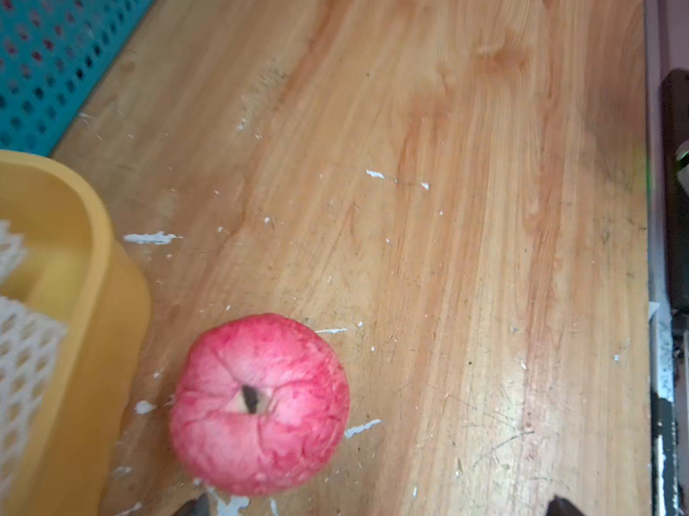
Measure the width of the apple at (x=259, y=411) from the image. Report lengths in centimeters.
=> 6.1 centimeters
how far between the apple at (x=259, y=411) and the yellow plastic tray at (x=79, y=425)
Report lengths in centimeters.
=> 6.8 centimeters
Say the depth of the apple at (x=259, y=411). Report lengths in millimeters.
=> 130 millimeters
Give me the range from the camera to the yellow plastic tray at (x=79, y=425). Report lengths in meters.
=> 0.137 meters
